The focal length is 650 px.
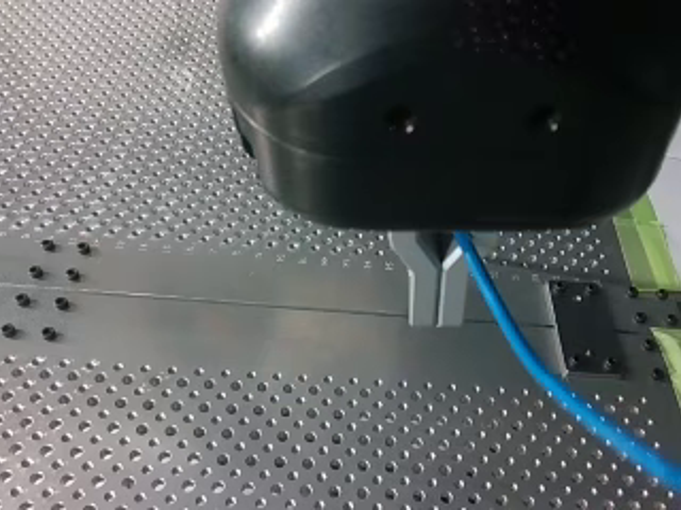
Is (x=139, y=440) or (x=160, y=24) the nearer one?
(x=139, y=440)

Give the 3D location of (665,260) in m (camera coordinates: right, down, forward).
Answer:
(0.324, 0.005, 0.626)

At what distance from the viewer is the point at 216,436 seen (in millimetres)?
475

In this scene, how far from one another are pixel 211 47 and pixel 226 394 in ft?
1.575

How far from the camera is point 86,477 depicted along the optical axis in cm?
45.0

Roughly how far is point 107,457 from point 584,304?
412 mm

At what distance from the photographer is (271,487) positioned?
0.455 metres

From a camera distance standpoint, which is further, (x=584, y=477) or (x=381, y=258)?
(x=381, y=258)

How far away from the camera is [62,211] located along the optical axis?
613mm

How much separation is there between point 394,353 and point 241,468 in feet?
0.499

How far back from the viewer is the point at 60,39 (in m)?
0.794

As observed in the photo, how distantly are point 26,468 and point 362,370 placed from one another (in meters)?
0.245

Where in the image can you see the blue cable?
(535, 368)

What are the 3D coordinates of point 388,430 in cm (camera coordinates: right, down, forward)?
(3.6, 13.3, 48.5)

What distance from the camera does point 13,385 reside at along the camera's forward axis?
1.619ft

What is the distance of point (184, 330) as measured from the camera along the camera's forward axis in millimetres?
535

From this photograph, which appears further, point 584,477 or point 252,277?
point 252,277

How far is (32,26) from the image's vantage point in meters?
0.807
